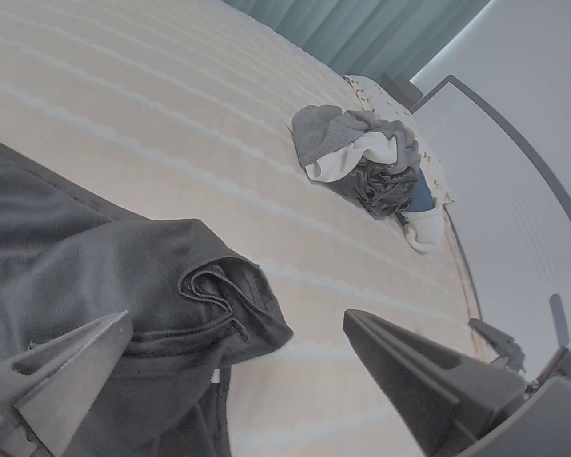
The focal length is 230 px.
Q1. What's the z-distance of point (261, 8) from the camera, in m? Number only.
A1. 1.005

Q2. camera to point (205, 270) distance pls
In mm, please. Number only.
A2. 162

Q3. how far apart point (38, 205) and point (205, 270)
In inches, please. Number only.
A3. 5.1

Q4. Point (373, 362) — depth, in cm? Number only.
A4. 7.8

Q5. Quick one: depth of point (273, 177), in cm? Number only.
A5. 29.8

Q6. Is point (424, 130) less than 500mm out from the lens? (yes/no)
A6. no

